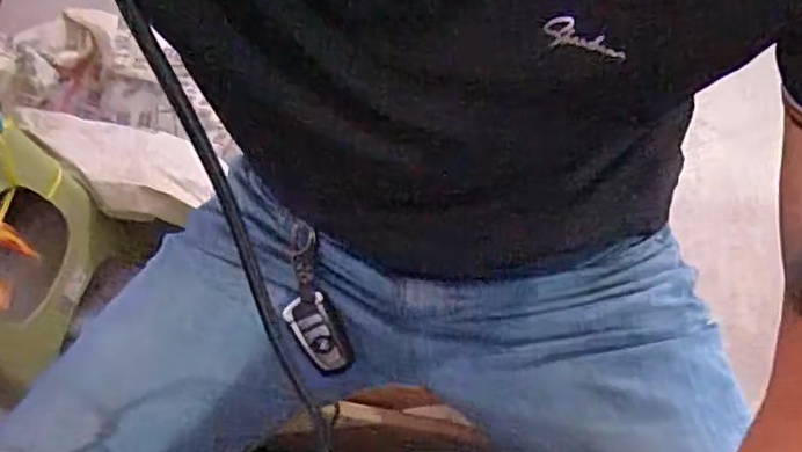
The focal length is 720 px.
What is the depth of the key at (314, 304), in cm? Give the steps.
Edge pixels: (292, 224), (338, 374)
Physical size ≈ 12.8 cm
Apparent size = √((338 − 292)² + (374 − 224)²) = 157 px
Depth = focal length × physical size ÷ apparent size = 720 × 12.8 ÷ 157 = 58.7 cm
